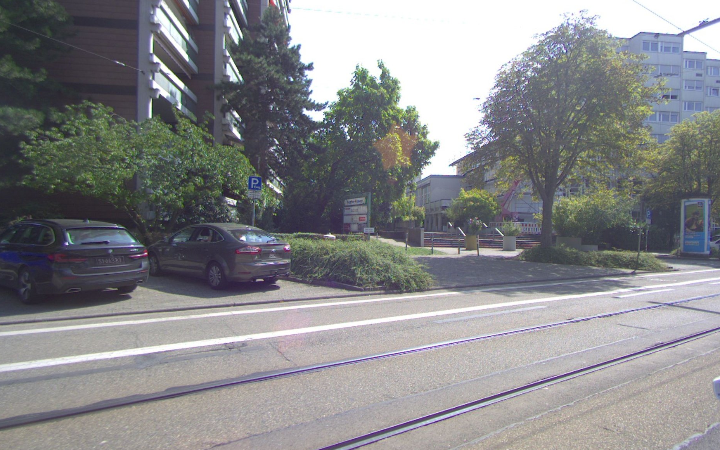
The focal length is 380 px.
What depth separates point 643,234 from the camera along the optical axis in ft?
106

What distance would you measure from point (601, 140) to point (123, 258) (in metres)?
20.8

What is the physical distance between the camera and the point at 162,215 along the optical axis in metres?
18.2

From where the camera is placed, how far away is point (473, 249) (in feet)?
72.8

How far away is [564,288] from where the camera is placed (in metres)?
10.1

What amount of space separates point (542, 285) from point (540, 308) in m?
3.73

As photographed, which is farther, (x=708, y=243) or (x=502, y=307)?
(x=708, y=243)

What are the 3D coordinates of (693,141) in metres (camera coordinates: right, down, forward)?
(24.37, -5.84, 27.93)

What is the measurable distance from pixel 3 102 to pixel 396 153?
61.4 feet

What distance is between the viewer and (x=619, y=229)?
30.1 m

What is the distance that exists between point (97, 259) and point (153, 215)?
8.95m

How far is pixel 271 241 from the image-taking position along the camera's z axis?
907 centimetres

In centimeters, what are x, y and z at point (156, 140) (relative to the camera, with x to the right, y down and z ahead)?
(-676, -270, 1272)

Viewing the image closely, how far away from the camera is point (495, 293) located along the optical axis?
9.00m

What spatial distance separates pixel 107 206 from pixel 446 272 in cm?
1455

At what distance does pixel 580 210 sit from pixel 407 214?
1292 cm

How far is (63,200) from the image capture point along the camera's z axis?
16.4 metres

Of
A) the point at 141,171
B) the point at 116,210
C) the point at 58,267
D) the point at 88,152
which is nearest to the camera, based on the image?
the point at 58,267

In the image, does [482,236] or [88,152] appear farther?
[482,236]

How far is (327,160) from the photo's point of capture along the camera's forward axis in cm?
2741

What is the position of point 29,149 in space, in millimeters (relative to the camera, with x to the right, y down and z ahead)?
(-10781, -2360, 12518)

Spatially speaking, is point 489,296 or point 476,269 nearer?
point 489,296

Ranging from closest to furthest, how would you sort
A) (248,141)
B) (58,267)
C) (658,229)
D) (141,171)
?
(58,267), (141,171), (248,141), (658,229)
